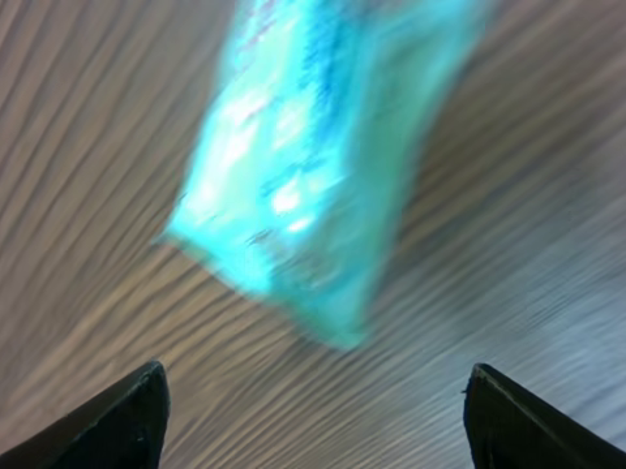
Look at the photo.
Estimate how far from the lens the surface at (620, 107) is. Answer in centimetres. 13.4 cm
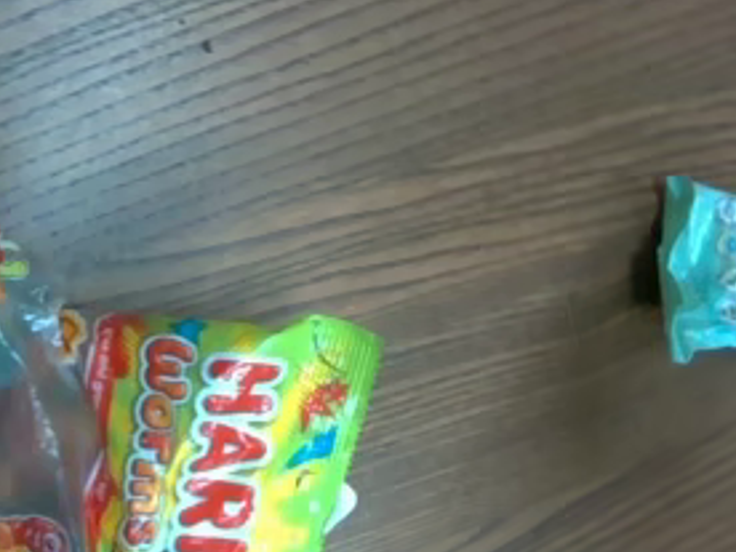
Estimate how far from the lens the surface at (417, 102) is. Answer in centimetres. 36.8 cm
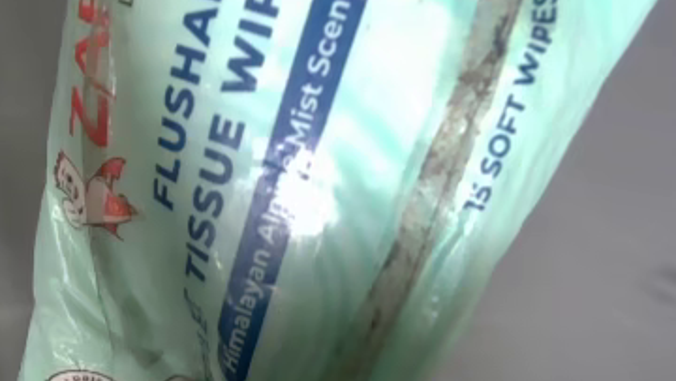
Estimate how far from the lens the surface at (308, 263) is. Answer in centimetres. 6.8 cm
